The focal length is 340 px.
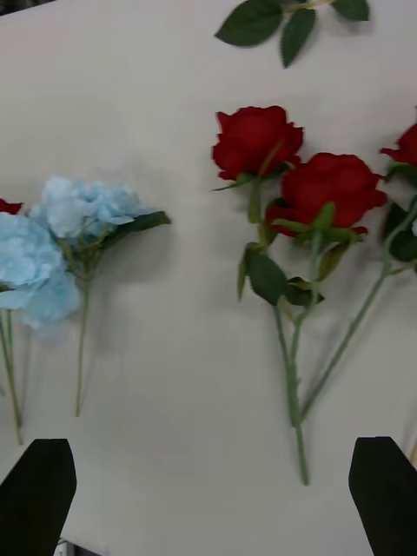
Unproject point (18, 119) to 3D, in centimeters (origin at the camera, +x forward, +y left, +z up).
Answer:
(49.7, 27.2, 23.5)

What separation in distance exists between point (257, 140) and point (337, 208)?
0.310 ft

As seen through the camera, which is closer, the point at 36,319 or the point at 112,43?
the point at 36,319

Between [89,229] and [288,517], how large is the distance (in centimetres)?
36.1

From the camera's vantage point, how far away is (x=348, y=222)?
0.276 meters

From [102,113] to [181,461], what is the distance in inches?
17.23

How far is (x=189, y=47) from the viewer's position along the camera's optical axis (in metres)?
0.400

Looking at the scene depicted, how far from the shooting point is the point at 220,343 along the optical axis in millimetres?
369

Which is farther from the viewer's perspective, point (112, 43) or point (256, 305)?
point (112, 43)

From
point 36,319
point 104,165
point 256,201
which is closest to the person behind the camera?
point 256,201

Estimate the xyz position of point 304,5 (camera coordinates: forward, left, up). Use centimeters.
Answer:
(34.9, -10.4, 28.3)

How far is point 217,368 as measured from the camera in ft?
1.211

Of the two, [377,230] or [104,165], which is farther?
[104,165]

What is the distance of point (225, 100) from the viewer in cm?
38.0

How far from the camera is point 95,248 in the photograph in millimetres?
378

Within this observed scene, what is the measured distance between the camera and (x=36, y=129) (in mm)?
484

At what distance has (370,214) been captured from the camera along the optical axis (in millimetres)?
321

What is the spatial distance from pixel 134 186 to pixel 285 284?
0.229 metres

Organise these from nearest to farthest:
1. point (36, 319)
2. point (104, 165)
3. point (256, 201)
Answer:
point (256, 201)
point (36, 319)
point (104, 165)

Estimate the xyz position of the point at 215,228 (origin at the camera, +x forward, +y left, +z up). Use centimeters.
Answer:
(37.7, -1.3, 5.6)

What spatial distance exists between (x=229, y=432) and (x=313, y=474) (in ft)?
0.294

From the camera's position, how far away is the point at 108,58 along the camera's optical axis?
1.453ft

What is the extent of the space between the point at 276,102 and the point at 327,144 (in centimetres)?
7.2
